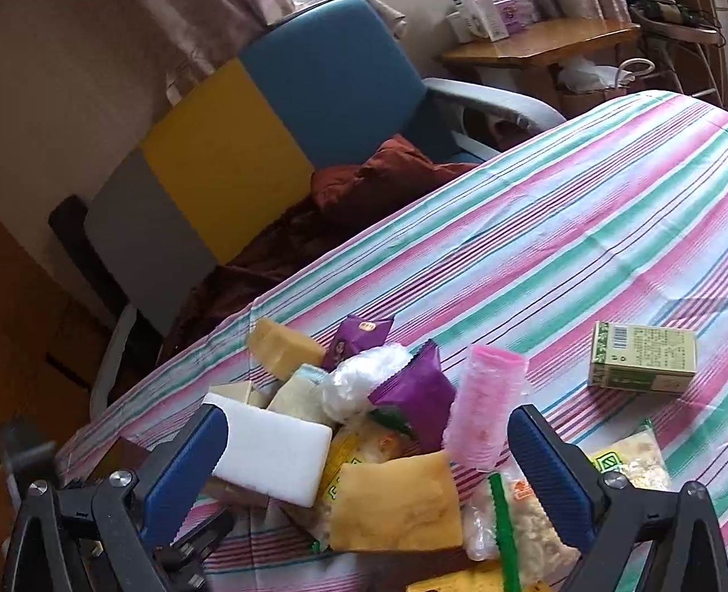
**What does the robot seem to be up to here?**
It seems to be reaching toward a cluttered pile of items on a table, perhaps to pick one up or sort them.

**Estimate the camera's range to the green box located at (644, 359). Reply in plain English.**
In this image, the depth of the green box located at (644, 359) is roughly 143 mm.

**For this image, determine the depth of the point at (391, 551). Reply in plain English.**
Looking through the camera, the point at (391, 551) is about 142 mm away.

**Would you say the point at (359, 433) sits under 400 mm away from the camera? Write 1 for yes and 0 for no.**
1

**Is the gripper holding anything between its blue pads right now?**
No, nothing is gripped

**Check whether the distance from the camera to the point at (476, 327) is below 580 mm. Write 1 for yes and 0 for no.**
1

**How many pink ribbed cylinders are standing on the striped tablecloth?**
There is one pink ribbed cylinder.

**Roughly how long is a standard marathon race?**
A marathon is about 42.2 kilometres, or 26.2 miles, long.

